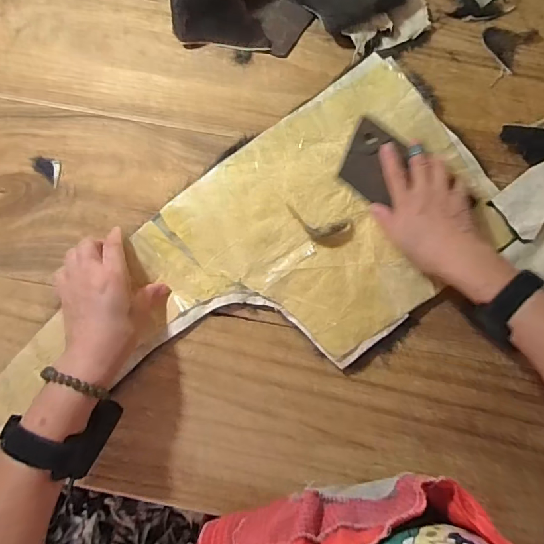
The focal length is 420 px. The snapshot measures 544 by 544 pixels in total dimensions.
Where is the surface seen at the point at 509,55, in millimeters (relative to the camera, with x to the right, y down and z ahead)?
(320, -290, 527)

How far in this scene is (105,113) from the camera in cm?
55.0

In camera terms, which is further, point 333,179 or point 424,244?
point 333,179

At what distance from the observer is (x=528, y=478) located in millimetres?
473

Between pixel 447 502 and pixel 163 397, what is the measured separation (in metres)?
0.302

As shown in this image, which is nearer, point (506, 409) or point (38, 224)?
point (506, 409)

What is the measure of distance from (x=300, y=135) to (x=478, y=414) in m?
0.381

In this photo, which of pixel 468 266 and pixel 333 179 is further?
pixel 333 179

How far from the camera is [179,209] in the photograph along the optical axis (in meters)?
0.510

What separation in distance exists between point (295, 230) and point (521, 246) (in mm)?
271

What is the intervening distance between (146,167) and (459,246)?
382 millimetres

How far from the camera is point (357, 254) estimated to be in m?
0.498

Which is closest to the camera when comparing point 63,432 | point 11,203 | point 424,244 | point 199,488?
point 63,432

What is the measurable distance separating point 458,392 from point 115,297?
0.382 meters

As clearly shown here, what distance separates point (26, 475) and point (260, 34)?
0.541 m

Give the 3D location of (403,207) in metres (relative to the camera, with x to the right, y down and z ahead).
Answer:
(0.149, -0.075, 0.469)

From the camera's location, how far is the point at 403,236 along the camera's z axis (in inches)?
18.28

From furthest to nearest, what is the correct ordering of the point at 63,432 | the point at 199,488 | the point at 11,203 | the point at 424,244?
the point at 11,203, the point at 199,488, the point at 424,244, the point at 63,432

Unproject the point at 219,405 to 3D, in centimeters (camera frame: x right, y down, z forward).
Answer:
(-5.8, 14.7, 50.1)

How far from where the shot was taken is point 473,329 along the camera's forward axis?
19.43 inches

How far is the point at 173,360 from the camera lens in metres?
0.504

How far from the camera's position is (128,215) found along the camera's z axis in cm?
52.9

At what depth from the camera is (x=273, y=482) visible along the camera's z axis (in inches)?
19.20
